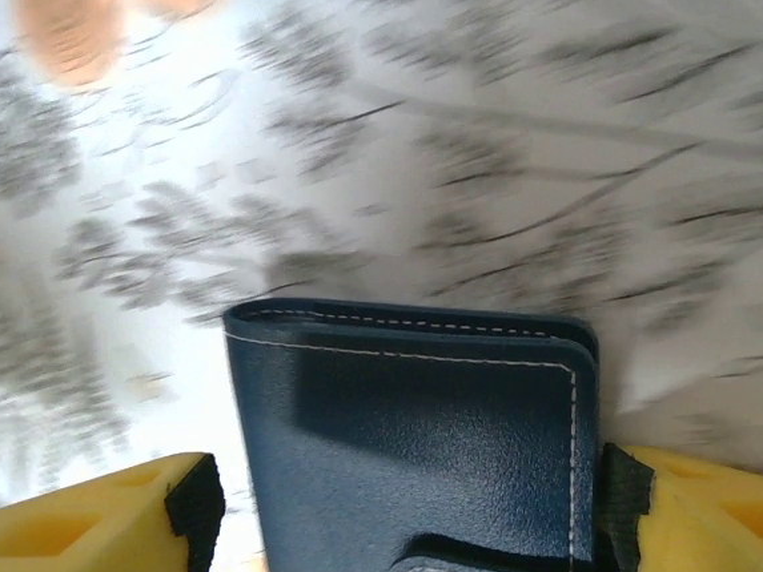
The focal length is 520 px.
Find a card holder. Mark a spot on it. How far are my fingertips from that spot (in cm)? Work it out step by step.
Where the fingertips would meet: at (411, 472), depth ≈ 9.3 cm
Card holder: at (414, 431), depth ≈ 9.0 cm
Ahead = object depth − fingertip depth = 9.0 − 9.3 = -0.3 cm
Right of the fingertips ≈ 0.1 cm
Down from the fingertips ≈ -0.8 cm
Straight-line distance = √(ahead² + right² + down²) = √((-0.3)² + 0.1² + (-0.8)²) = 0.9 cm
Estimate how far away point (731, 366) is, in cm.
8.2
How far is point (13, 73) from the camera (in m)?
0.143
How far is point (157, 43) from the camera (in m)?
0.117
